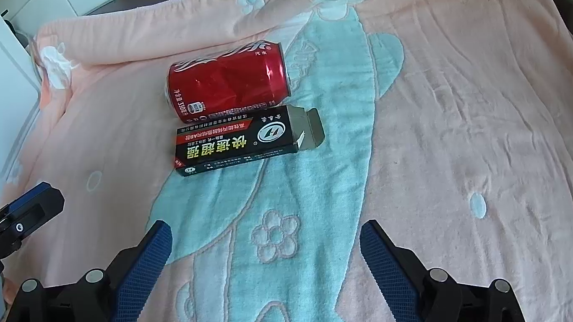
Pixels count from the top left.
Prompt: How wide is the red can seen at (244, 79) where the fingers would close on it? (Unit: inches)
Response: About 2.2 in

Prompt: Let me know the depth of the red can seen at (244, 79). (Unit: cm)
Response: About 21.4 cm

